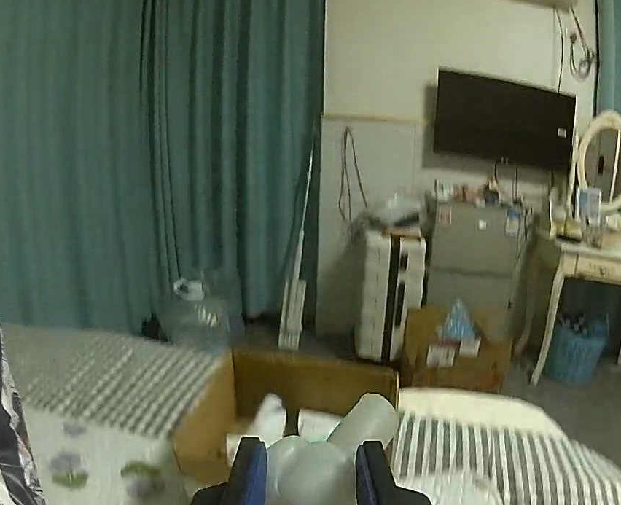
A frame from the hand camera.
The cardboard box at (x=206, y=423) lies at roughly 0.5 metres from the camera.
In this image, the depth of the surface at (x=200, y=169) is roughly 2.4 metres.
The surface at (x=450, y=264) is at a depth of 1.9 metres.
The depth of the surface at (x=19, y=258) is 1.3 metres.
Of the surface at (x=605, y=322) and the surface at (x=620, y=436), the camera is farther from the surface at (x=605, y=322).
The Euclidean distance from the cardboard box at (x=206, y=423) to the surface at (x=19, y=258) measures 1.3 metres.
